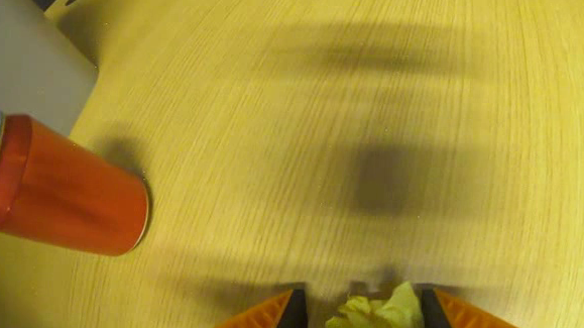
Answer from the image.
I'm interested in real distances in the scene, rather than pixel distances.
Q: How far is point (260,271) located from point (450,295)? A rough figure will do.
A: Roughly 90 mm.
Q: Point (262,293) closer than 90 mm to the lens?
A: No.
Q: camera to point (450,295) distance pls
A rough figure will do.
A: Roughly 119 mm.
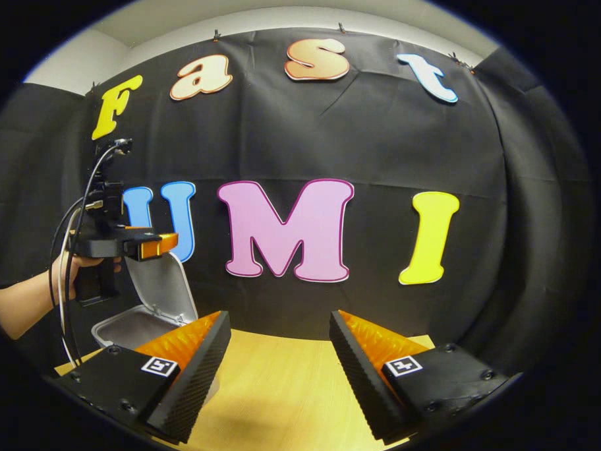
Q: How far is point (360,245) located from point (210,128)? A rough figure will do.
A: Roughly 576 mm.
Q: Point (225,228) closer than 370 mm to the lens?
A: No.
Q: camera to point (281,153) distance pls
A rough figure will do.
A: Roughly 514 mm.
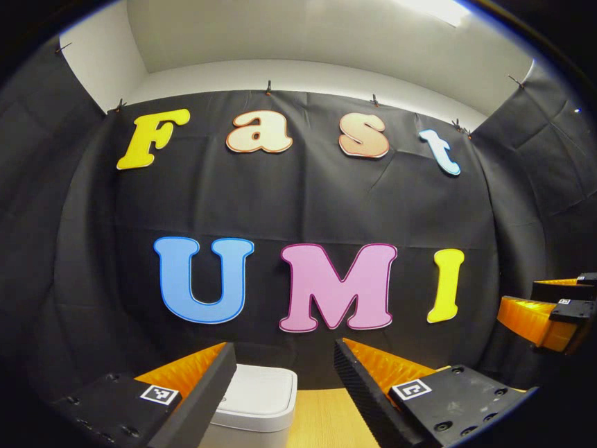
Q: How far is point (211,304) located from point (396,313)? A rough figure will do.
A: Roughly 587 mm.
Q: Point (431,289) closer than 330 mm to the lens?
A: No.
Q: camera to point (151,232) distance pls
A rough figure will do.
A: Roughly 636 mm.
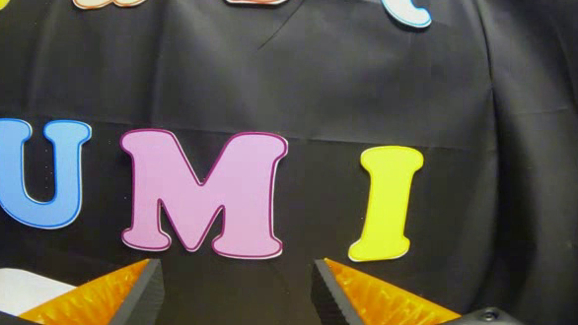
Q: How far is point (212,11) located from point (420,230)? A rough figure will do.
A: Roughly 794 mm.
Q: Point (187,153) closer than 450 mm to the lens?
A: No.
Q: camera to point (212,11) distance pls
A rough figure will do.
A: Roughly 634 mm.
